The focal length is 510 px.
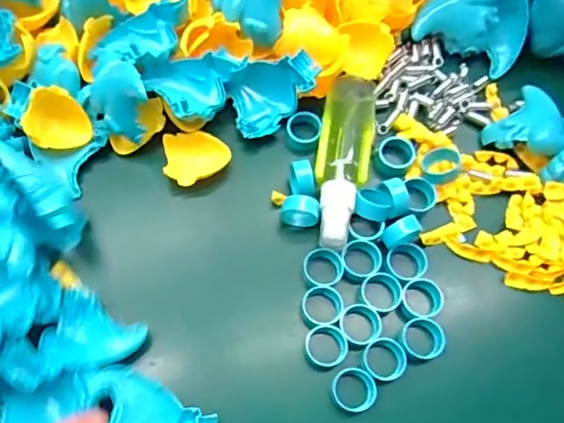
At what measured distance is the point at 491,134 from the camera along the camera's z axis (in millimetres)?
380

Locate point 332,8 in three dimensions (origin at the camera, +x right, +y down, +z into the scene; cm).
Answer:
(3.5, -14.6, 40.1)

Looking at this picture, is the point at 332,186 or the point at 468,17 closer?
the point at 332,186

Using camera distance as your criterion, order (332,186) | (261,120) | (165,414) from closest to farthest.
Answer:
(165,414)
(332,186)
(261,120)

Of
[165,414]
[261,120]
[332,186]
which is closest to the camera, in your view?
[165,414]

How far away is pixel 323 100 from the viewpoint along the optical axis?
376 mm

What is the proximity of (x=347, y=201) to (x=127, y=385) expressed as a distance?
0.179 metres

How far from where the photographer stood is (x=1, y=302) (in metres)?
0.263

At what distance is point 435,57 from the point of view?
41.2cm

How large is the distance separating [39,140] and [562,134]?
361mm

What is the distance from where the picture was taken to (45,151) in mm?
346

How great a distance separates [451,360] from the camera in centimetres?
33.7

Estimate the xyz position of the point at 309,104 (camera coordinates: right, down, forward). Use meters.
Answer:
(0.017, -0.074, 0.380)

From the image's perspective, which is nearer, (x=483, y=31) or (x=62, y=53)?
(x=62, y=53)

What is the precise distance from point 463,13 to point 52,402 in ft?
1.268

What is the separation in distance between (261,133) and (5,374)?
0.748ft

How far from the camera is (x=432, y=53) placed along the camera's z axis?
41.4 cm

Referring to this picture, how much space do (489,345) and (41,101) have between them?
337 mm

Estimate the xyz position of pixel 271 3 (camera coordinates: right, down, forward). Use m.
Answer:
(-0.010, -0.143, 0.379)

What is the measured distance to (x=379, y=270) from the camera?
0.332m

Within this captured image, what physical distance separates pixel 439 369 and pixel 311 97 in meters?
0.208

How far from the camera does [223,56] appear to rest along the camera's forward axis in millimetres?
371

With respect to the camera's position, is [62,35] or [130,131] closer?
[130,131]
